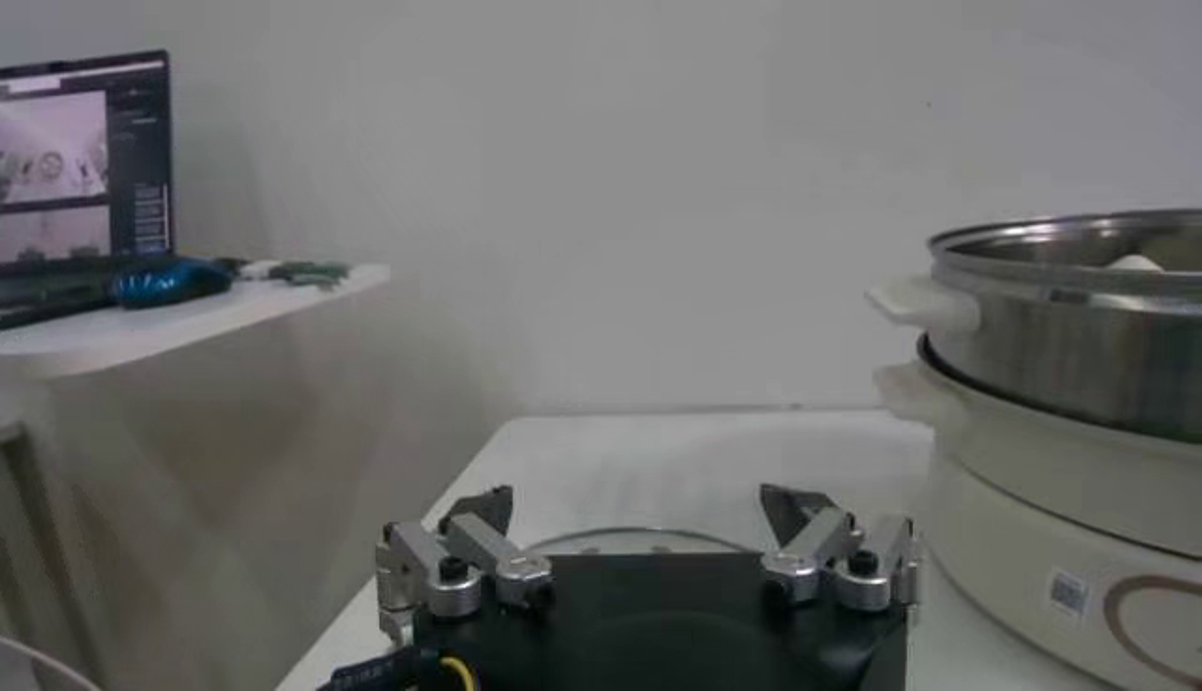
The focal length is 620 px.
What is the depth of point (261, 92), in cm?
74.6
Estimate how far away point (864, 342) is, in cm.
69.4
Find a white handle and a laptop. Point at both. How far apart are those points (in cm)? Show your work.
White handle: at (915, 301), depth ≈ 35.6 cm
Laptop: at (85, 109), depth ≈ 70.0 cm
Difference in the image plane ≈ 81.5 cm
Depth difference = 70.0 − 35.6 = 34.4 cm
Straight-line distance = √(difference in the image plane² + depth difference²) = √(81.5² + 34.4²) = 88.5 cm
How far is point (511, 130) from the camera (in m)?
0.703
